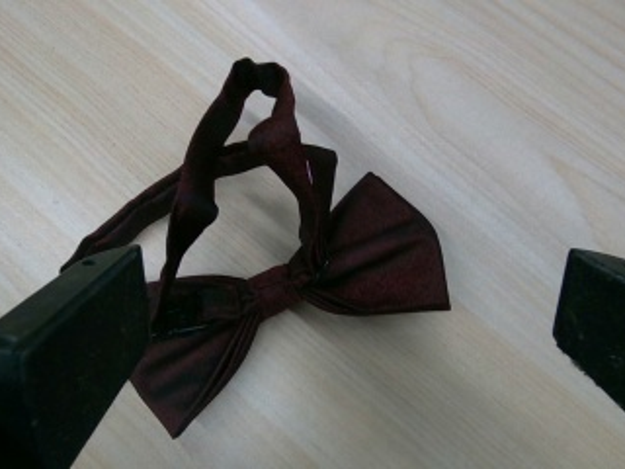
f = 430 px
Okay, how far behind point column 237, row 280 does point column 41, row 81 sit? Use inches. Reply in plain English. Taking point column 237, row 280 as the reference, point column 41, row 81 is farther away by 1.1 inches.
Distance, point column 499, row 378 to point column 41, row 81? Use inches. Reply in plain English. Measured point to point, point column 499, row 378 and point column 41, row 81 are 8.9 inches apart.
How much distance lies between point column 237, row 280 and point column 469, row 311, point to point? Use inches. Reply in plain English. A string stretched from point column 237, row 280 to point column 469, row 311 would measure 3.5 inches.
From the camera, how far is point column 575, row 446? Use inches. Reply in plain English. The distance from the camera to point column 575, row 446 comes out to 6.1 inches.
How far from point column 43, row 57 is point column 329, row 272? Use inches. Reply in plain English. From point column 329, row 272 to point column 43, row 57 it is 6.3 inches.
